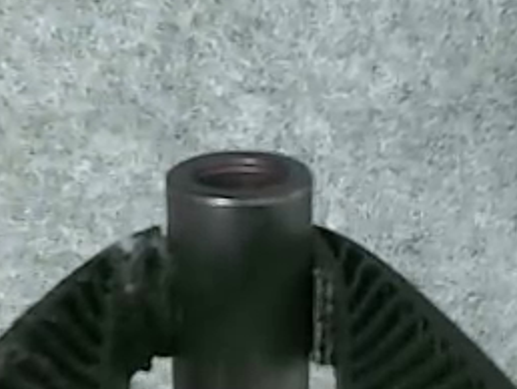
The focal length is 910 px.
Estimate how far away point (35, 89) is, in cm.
20.2
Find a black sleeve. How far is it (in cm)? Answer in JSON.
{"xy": [241, 337], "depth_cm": 12.5}
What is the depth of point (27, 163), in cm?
20.5
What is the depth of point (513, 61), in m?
0.217
